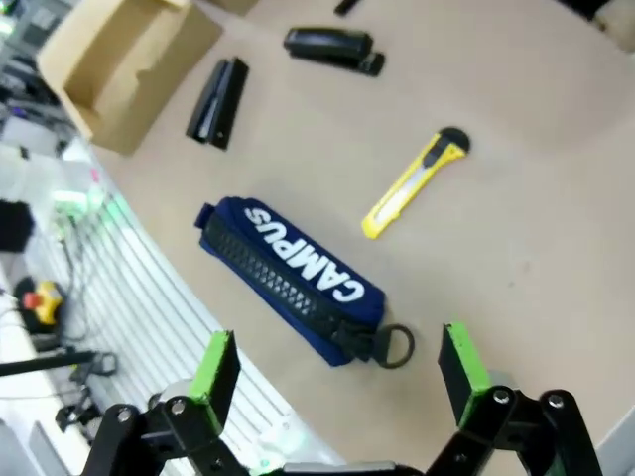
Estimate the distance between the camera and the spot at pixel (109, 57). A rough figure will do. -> 50 centimetres
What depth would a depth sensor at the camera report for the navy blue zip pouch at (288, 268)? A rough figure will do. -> 32 centimetres
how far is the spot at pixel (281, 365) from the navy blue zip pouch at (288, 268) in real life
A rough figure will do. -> 14 centimetres
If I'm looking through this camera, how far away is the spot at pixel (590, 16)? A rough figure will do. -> 34 centimetres
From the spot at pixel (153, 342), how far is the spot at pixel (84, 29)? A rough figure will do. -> 60 centimetres
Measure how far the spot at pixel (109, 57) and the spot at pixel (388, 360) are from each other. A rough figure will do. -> 64 centimetres
